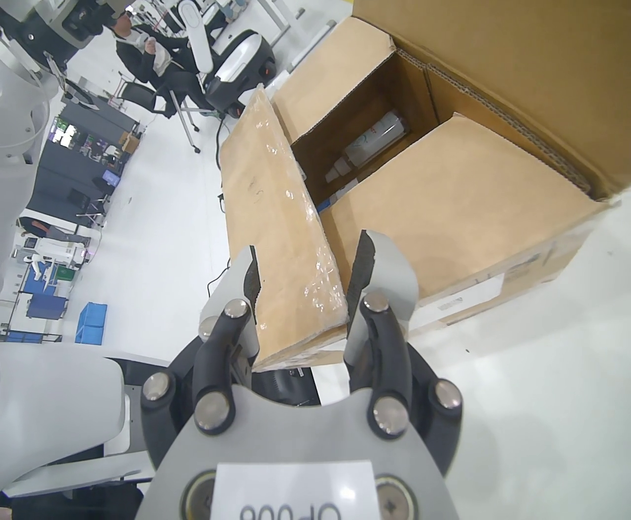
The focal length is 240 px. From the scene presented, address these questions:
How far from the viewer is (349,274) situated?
169 millimetres

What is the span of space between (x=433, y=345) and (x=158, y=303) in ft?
7.486

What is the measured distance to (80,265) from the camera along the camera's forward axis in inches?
151.32

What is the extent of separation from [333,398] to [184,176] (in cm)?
268.8

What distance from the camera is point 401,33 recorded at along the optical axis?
178mm

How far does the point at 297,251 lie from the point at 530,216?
0.450ft

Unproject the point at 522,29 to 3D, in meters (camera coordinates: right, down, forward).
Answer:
(0.107, -0.109, 0.097)

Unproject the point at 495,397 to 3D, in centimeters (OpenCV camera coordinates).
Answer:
(17.6, 13.2, 20.1)

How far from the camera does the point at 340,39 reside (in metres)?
0.235

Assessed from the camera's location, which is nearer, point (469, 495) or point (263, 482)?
point (263, 482)

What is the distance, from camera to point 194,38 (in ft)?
5.258

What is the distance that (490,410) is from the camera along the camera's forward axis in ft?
0.655

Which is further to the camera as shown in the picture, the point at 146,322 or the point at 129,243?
the point at 129,243

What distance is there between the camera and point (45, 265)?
3.558 meters

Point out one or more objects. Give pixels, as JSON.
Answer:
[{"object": "clear bottle", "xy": [368, 141]}]

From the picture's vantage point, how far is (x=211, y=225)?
186.0cm

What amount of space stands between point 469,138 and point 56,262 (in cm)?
538.9

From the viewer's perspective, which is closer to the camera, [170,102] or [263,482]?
[263,482]
